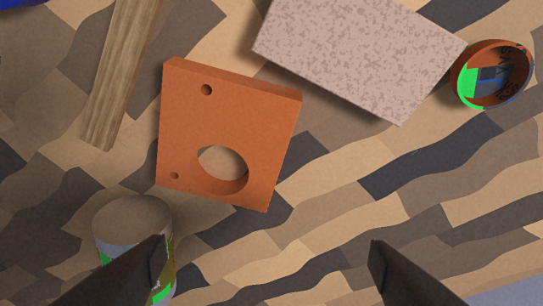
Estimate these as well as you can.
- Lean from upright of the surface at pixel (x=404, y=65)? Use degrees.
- About 90°.
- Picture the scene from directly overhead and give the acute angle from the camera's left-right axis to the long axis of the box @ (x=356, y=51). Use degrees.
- About 26°.
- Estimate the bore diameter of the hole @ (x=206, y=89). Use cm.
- About 0.7 centimeters.
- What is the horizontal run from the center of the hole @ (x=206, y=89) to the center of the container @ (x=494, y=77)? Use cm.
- About 16.9 centimeters.
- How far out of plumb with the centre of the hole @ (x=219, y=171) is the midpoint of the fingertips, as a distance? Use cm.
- About 5.0 centimeters.
